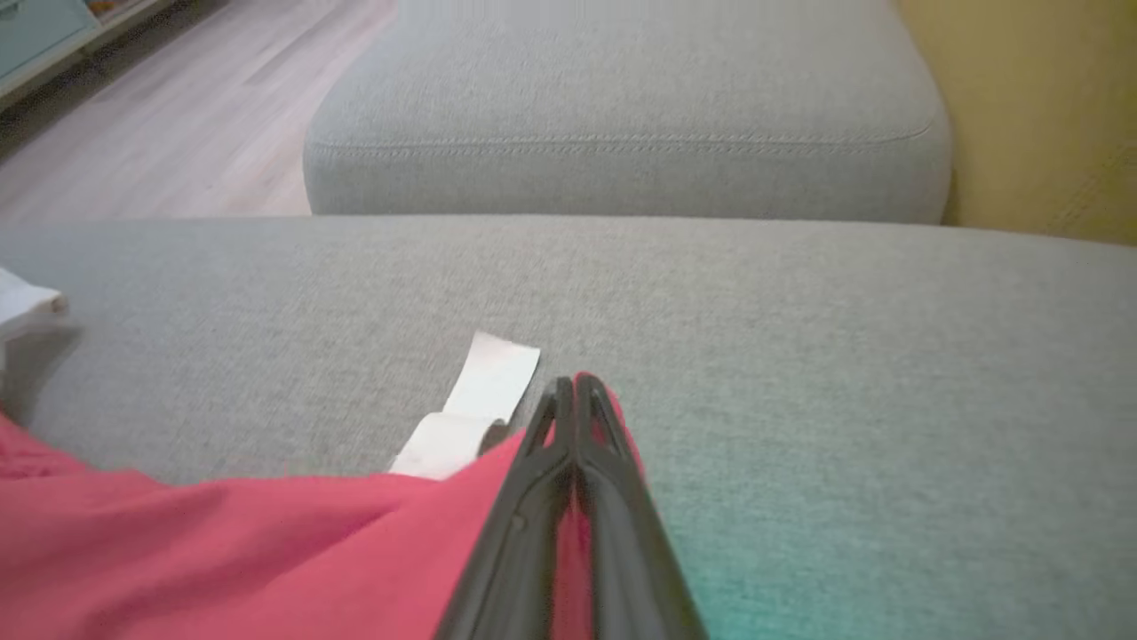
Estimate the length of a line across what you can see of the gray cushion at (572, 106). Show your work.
True span ~ 50.0 cm
Opposite edges: (324, 103), (943, 112)
Apparent span = sqrt((943 - 324)**2 + (112 - 103)**2) = 619 px
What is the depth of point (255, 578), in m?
0.114
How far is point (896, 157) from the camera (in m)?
0.295
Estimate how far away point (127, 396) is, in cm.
16.8
